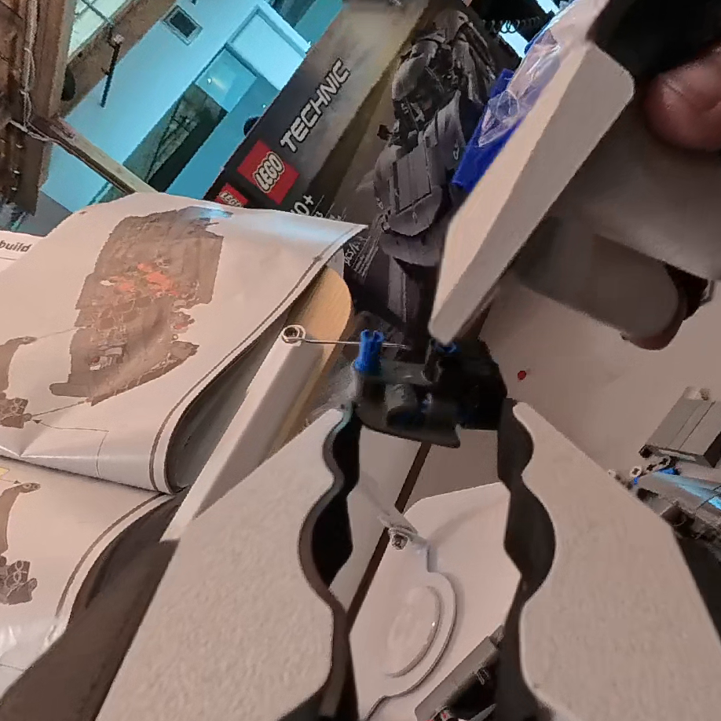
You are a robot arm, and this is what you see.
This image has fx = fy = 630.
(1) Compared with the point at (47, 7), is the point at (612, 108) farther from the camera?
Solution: no
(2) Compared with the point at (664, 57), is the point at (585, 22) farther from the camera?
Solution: yes
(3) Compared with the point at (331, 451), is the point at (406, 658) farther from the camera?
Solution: yes
